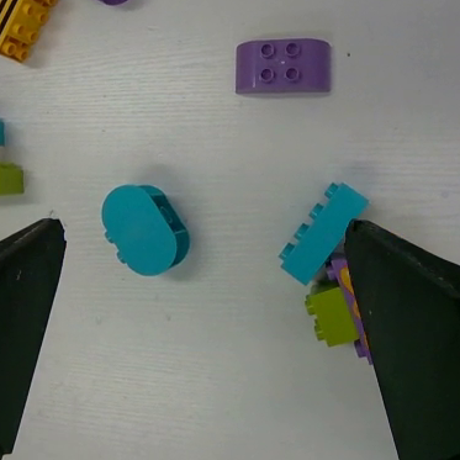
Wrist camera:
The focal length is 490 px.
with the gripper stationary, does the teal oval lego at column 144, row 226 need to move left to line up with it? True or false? false
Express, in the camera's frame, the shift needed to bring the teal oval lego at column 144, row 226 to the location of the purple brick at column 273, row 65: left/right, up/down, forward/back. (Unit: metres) 0.082 meters right, 0.103 meters up, 0.002 meters back
